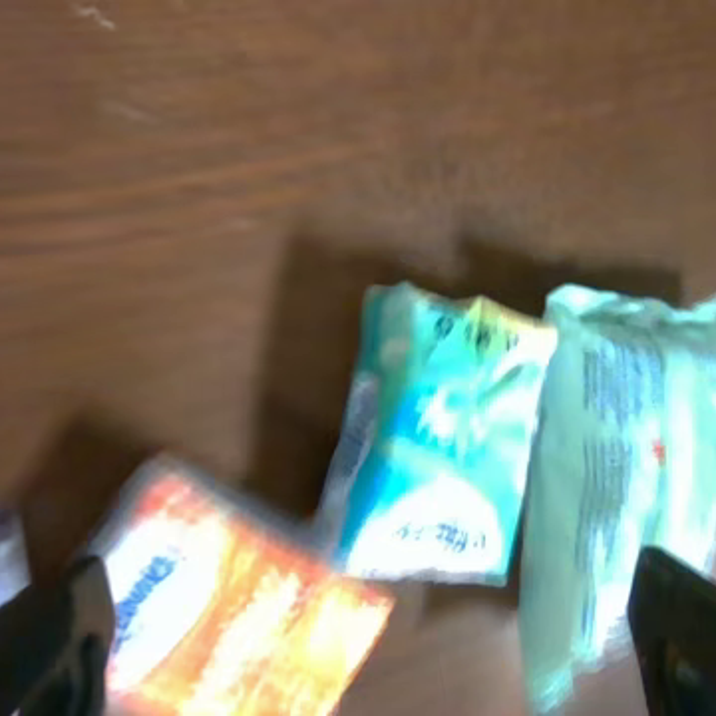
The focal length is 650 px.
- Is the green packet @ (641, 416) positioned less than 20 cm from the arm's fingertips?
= Yes
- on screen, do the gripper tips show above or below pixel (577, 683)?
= Above
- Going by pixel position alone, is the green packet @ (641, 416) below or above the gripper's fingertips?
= Above
